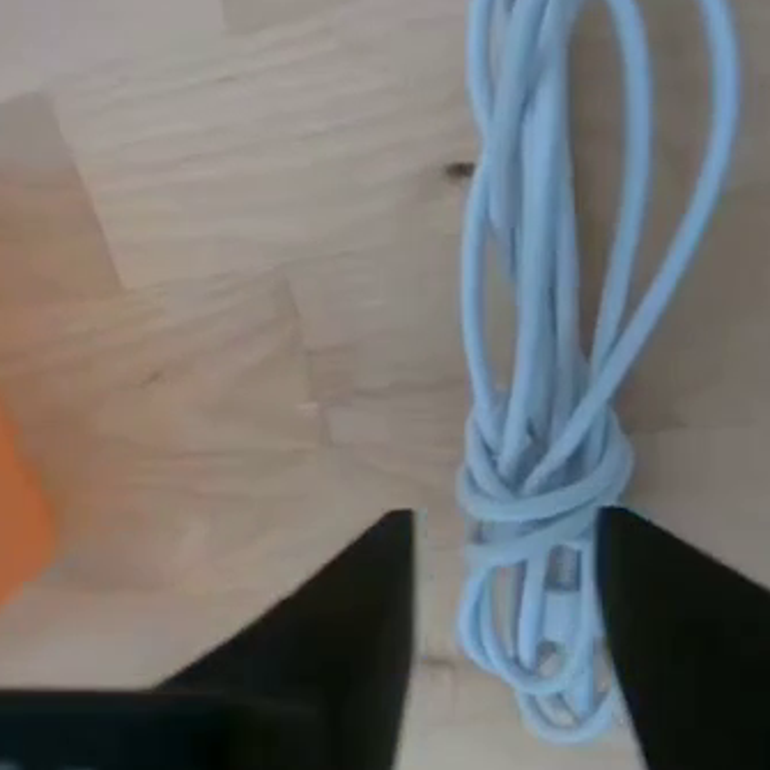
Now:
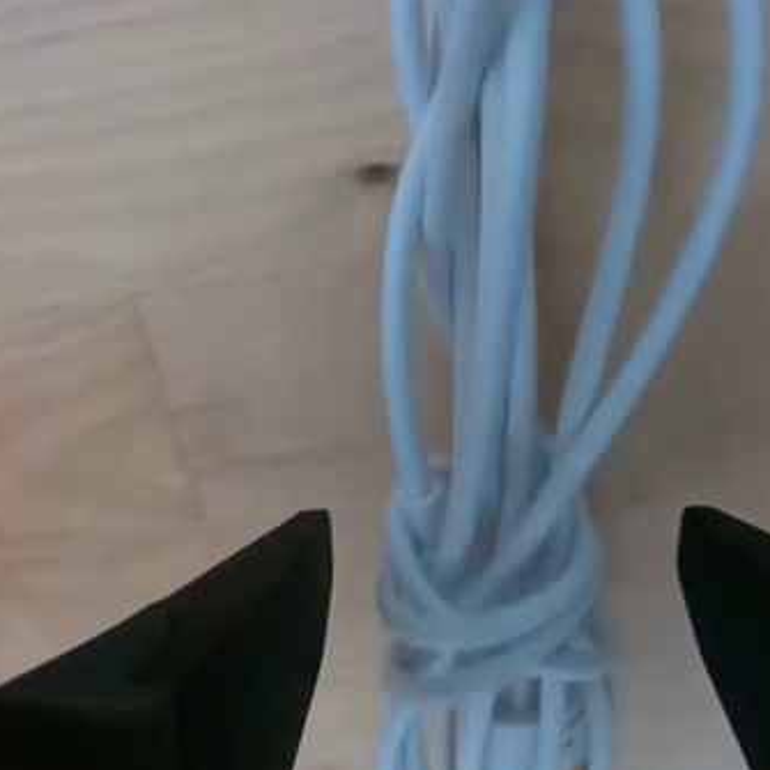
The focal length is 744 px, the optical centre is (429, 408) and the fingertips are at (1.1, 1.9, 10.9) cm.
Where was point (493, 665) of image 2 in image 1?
[543, 533]
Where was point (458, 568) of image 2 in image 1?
[516, 466]
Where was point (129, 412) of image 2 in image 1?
[276, 354]
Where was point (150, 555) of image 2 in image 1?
[289, 466]
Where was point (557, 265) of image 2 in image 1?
[594, 233]
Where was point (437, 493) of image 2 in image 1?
[500, 410]
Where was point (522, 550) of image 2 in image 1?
[565, 450]
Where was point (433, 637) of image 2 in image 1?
[499, 513]
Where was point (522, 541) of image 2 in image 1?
[565, 443]
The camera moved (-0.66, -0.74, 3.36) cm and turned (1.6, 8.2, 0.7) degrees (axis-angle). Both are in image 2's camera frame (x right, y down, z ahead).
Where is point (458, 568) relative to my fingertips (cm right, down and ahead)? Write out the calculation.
In image 1: (516, 466)
Lens distortion: small
Without the rotation = (516, 466) rotated by (-1.6, -8.2, -0.7) degrees = (410, 486)
Parallax in y = 486 - 568 = -82 px
Pixels from centre = 486 - 408 = 78 px
Depth = (focal length * move down - pixels from centre * move ahead) / parallax = (744 * (-0.74) - 78 * 3.36) / (-82) = (-550.56 - 262.08) / (-82) = -812.64 / (-82) = 9.9 cm
Right of the camera = (x - centre x) * depth / focal length = (458 - 429) * 9.9 / 744 = 0.4 cm
Down from the camera = (y - centre y) * depth / focal length = (568 - 408) * 9.9 / 744 = 2.1 cm
Offset = (right, down, depth) - fingertips = (0.4, 2.1, 9.9) - (1.1, 1.9, 10.9) = (-0.7, 0.2, -1.0) cm
If I closed now, would that point be between the fingertips? yes
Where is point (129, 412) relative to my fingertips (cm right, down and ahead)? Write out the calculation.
In image 1: (276, 354)
Lens distortion: small
Without the rotation = (276, 354) rotated by (-1.6, -8.2, -0.7) degrees = (161, 376)
Parallax in y = 376 - 412 = -36 px
Pixels from centre = 376 - 408 = -32 px
Depth = (focal length * move down - pixels from centre * move ahead) / parallax = (744 * (-0.74) - (-32) * 3.36) / (-36) = (-550.56 - (-107.52)) / (-36) = -443.04 / (-36) = 12.3 cm
Right of the camera = (x - centre x) * depth / focal length = (129 - 429) * 12.3 / 744 = -5.0 cm
Down from the camera = (y - centre y) * depth / focal length = (412 - 408) * 12.3 / 744 = 0.1 cm
Offset = (right, down, depth) - fingertips = (-5.0, 0.1, 12.3) - (1.1, 1.9, 10.9) = (-6.1, -1.8, 1.4) cm
If I closed now, would that point be between the fingertips? no
